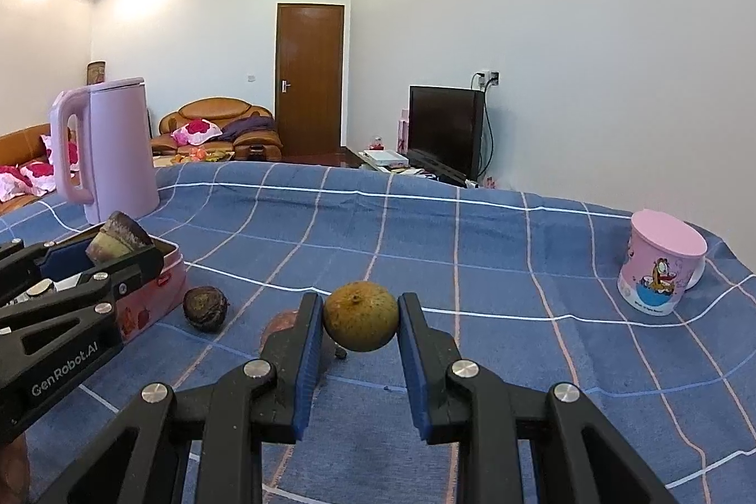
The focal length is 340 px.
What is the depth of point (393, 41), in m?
2.761
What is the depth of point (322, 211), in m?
0.435
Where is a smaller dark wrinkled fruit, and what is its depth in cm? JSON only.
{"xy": [205, 304], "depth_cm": 24.3}
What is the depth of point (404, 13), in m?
2.449
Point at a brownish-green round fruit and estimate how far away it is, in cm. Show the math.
Position in the image: (360, 312)
Opposite edges: (361, 281), (361, 351)
Size in the image = 351 - 281 = 70 px
Physical size ≈ 2.4 cm
Distance = focal length · physical size / size in the image = 340 · 2.4 / 70 = 11.7 cm
